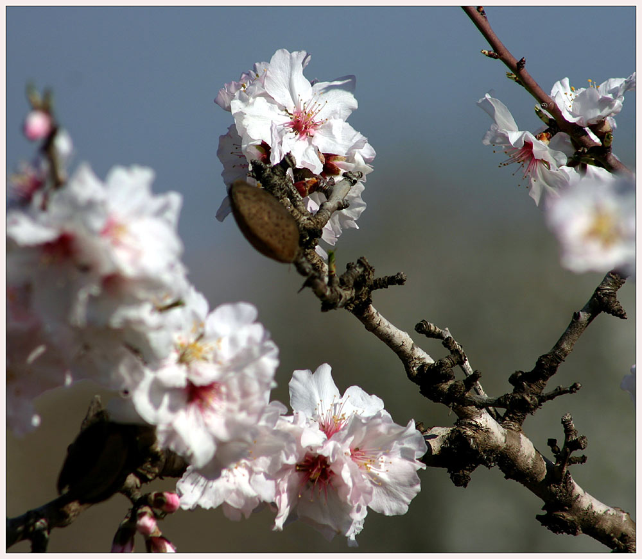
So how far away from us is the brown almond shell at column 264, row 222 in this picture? Roughly 0.276 m.
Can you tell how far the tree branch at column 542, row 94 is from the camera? Roughly 0.349 m from the viewpoint.
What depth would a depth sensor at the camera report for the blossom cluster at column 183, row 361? The blossom cluster at column 183, row 361 sits about 0.256 m away.
